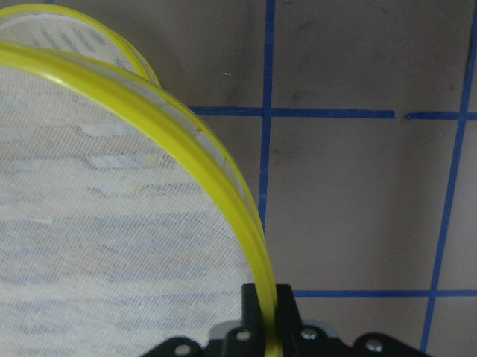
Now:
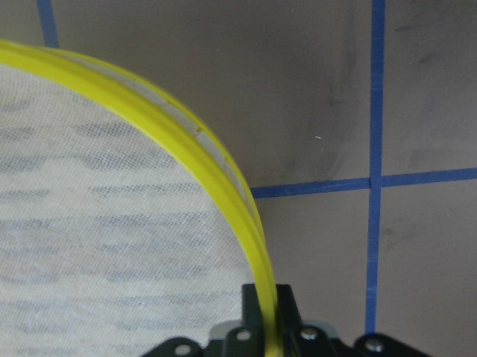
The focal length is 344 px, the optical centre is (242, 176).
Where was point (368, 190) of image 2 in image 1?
[261, 117]
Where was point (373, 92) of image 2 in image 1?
[266, 45]
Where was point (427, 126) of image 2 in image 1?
[304, 74]
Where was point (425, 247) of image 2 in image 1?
[302, 167]
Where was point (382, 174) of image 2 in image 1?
[272, 106]
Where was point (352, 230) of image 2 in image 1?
[249, 147]
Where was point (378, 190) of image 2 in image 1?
[268, 118]
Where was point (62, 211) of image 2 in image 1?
moved
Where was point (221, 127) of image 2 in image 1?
[159, 58]
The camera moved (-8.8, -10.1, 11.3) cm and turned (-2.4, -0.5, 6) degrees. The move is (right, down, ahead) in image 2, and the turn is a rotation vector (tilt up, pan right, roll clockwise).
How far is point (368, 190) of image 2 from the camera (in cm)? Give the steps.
Match in image 1: (261, 117)
Lens distortion: small
With the camera's turn undone = (261, 117) rotated by (2.4, 0.5, -6) degrees = (257, 100)
Shift in x = 257 - 368 = -111 px
Pixels from centre = 257 - 242 = 15 px
Depth = (focal length * move right - pixels from centre * move ahead) / shift = (344 * (-8.8) - 15 * 11.3) / (-111) = (-3027.2 - 169.5) / (-111) = -3196.7 / (-111) = 28.8 cm
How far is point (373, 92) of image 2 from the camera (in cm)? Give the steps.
Match in image 1: (266, 45)
Lens distortion: small
With the camera's turn undone = (266, 45) rotated by (2.4, 0.5, -6) degrees = (255, 26)
Shift in x = 255 - 373 = -118 px
Pixels from centre = 255 - 242 = 13 px
Depth = (focal length * move right - pixels from centre * move ahead) / shift = (344 * (-8.8) - 13 * 11.3) / (-118) = (-3027.2 - 146.9) / (-118) = -3174.1 / (-118) = 26.9 cm
